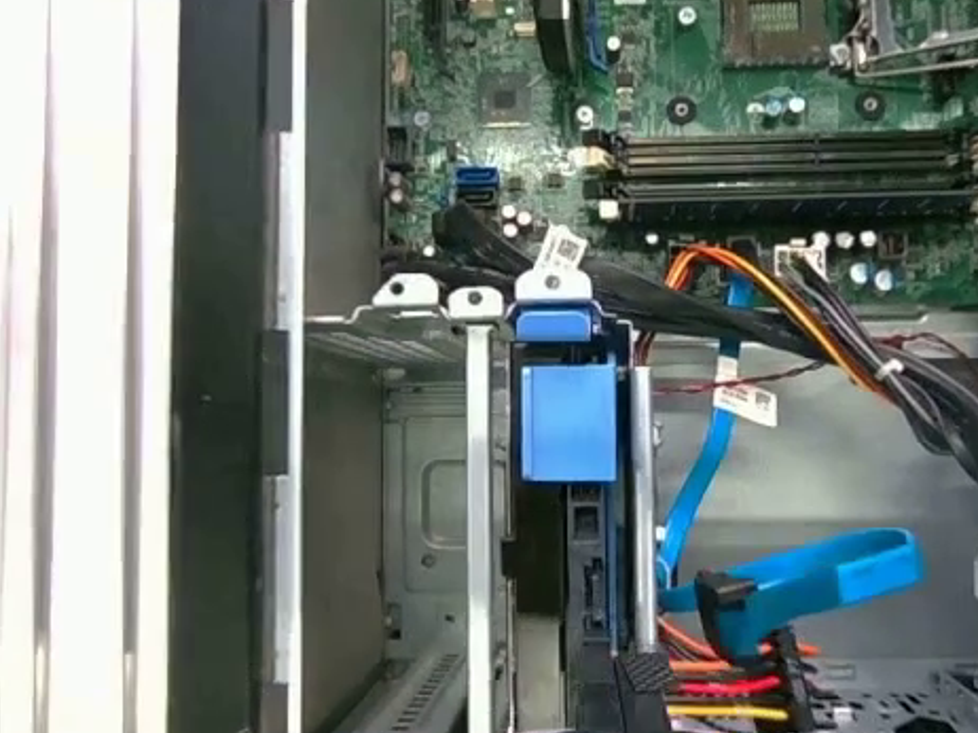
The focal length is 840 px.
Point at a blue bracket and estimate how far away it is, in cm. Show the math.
Position in the image: (744, 602)
Edges: (706, 621), (922, 560)
Size in pixels = √((922 - 706)² + (621 - 560)²) = 224 px
Physical size ≈ 5.2 cm
Depth = focal length × physical size / size in pixels = 840 × 5.2 / 224 = 19.5 cm
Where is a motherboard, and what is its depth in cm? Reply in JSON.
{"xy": [659, 51], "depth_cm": 34.0}
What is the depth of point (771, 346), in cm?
28.2
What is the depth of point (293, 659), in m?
0.181
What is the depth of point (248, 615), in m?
0.176
